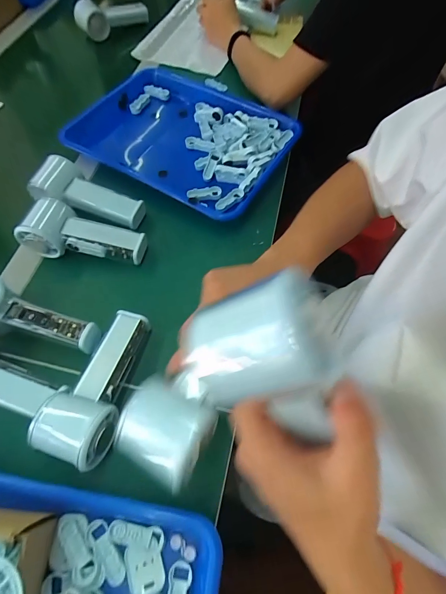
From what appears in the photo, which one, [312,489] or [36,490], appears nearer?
[312,489]

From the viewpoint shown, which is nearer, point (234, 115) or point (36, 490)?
point (36, 490)

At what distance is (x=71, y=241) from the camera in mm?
380

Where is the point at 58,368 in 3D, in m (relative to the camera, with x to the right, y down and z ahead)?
(-0.184, 0.079, 0.341)

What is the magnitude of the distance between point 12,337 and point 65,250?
4.79 inches

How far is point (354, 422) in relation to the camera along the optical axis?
5.86 inches

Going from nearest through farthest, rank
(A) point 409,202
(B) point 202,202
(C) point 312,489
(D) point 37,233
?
(C) point 312,489 → (A) point 409,202 → (D) point 37,233 → (B) point 202,202

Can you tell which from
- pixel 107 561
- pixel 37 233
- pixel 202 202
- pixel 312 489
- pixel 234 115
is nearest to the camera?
pixel 312 489

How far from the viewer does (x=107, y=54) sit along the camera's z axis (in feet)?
2.185

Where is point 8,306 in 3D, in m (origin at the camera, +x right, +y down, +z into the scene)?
(-0.228, 0.010, 0.324)

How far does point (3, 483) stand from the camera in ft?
0.893

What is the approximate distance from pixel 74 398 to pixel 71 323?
82mm

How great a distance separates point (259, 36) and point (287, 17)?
0.130 metres

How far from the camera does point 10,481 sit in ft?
0.893

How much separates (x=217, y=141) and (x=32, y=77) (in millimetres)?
531

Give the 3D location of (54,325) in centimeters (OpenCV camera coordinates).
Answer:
(-18.0, 3.0, 32.7)

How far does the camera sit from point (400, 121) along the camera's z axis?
318 mm

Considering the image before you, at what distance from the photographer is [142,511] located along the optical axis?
0.874 feet

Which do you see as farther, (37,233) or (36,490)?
(37,233)

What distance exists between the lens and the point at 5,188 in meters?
1.000

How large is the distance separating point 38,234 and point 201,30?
0.606m

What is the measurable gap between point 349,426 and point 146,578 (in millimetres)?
242

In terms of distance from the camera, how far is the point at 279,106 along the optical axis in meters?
0.544
